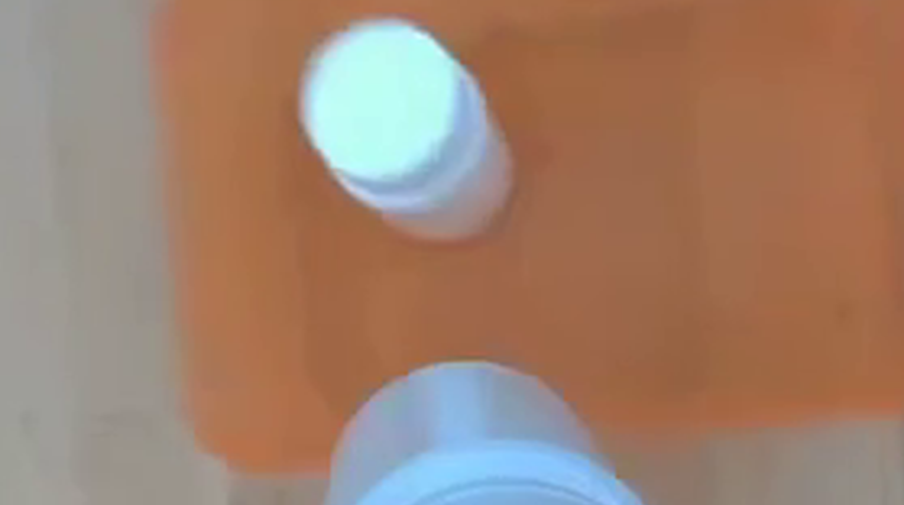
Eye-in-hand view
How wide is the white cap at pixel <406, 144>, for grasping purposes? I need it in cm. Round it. 4 cm
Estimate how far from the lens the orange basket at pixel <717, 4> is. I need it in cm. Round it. 27 cm
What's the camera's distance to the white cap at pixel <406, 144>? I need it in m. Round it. 0.23 m
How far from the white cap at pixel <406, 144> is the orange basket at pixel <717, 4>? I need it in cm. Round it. 10 cm
